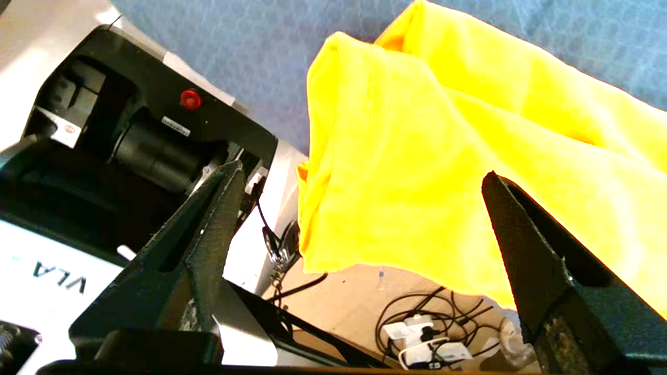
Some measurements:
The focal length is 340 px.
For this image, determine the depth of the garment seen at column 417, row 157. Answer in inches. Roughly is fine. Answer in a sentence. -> In this image, the depth of the garment seen at column 417, row 157 is roughly 6 inches.
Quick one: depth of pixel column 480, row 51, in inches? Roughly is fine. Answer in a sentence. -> Pixel column 480, row 51 appears at a camera distance of 5 inches.
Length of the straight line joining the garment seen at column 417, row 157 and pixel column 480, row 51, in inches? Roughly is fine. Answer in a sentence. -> The garment seen at column 417, row 157 and pixel column 480, row 51 sit about 2 inches from each other.
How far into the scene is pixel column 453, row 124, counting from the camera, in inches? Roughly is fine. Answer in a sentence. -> Looking through the camera, pixel column 453, row 124 is about 5 inches away.
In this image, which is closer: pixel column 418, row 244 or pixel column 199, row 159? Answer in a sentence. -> Of the two, pixel column 418, row 244 and pixel column 199, row 159, the one nearest the camera is pixel column 418, row 244.
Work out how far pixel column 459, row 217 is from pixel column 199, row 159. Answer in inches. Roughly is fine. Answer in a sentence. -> A straight line from pixel column 459, row 217 to pixel column 199, row 159 would be 20 inches long.
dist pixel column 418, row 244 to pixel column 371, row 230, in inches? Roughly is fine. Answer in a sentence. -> Measured point to point, pixel column 418, row 244 and pixel column 371, row 230 are 1 inch apart.
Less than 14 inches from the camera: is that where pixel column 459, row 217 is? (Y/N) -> Y
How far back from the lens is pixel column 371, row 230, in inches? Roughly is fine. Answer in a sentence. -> The estimated depth of pixel column 371, row 230 from the camera is 7 inches.
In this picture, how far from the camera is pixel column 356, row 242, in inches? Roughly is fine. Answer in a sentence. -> Pixel column 356, row 242 lies at roughly 7 inches from the camera.
